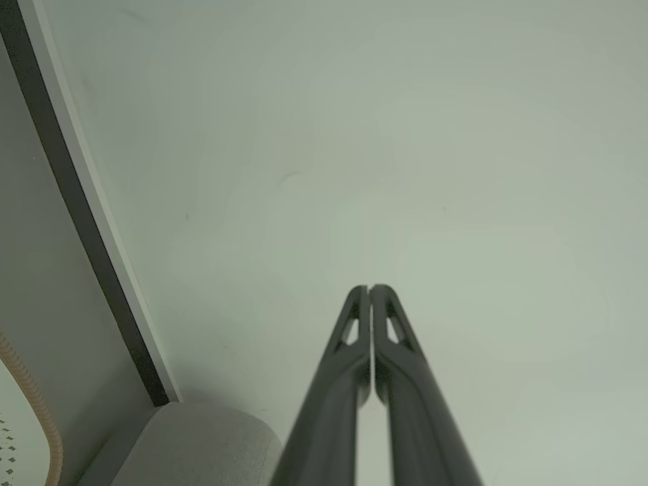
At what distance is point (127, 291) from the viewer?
2.301ft

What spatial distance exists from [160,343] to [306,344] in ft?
1.000

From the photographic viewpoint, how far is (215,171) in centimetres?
58.6

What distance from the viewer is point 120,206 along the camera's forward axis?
2.081ft

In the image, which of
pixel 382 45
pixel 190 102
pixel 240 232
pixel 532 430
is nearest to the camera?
pixel 382 45

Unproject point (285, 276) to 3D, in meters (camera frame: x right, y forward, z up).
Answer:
(-0.066, 0.661, -0.061)

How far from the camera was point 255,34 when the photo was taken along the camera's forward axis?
49.1 cm

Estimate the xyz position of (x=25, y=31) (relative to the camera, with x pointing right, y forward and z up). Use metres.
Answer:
(-0.393, 0.516, 0.279)

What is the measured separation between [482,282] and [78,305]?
71.0 cm

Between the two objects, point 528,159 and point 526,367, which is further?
point 526,367

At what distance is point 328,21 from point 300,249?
333 millimetres

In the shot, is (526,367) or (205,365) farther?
(205,365)

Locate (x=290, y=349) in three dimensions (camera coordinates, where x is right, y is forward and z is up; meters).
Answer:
(-0.067, 0.743, -0.219)

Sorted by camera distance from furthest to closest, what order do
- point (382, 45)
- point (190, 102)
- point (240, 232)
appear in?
point (240, 232), point (190, 102), point (382, 45)

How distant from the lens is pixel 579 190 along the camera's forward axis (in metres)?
0.524

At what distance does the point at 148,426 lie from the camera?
26.20 inches

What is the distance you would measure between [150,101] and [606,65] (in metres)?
0.624

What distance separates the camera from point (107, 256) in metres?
0.678

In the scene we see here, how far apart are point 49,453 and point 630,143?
0.857 metres

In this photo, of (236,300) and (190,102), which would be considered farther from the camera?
(236,300)

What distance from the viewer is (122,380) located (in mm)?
765

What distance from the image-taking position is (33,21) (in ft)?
1.668

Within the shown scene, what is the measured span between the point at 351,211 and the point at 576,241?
37.6cm
